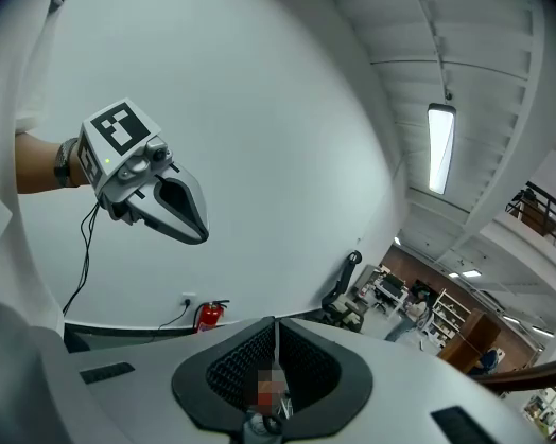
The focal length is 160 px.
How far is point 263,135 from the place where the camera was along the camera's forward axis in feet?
2.454

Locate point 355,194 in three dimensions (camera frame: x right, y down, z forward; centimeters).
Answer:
(71.4, -26.3, 139.6)

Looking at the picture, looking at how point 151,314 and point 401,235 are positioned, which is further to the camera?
point 401,235

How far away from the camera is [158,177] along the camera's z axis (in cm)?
18.0

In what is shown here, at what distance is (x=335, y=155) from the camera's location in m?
1.064

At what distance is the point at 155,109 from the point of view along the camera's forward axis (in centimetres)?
46.0

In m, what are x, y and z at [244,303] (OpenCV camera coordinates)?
(-0.269, 0.649, 1.167)

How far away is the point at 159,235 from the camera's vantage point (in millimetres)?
645

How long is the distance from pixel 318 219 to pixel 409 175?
6.267 feet

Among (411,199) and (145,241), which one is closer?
(145,241)

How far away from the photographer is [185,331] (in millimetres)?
901

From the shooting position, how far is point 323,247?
4.735 ft

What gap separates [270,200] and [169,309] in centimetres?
93.3

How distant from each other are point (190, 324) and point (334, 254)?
1.493m

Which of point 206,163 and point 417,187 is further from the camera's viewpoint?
point 417,187

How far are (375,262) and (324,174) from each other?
253.9 centimetres

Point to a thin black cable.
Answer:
[86, 251]

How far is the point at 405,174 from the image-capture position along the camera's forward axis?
76.93 inches
